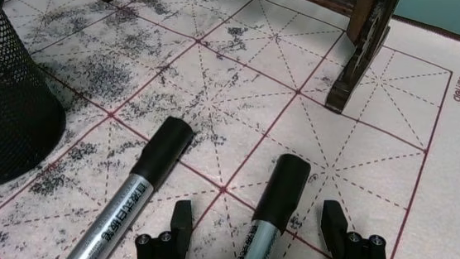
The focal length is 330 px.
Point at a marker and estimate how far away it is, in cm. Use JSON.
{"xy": [160, 153], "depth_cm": 20.1}
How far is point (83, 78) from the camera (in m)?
0.262
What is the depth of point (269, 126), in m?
0.237
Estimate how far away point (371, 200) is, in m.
0.202
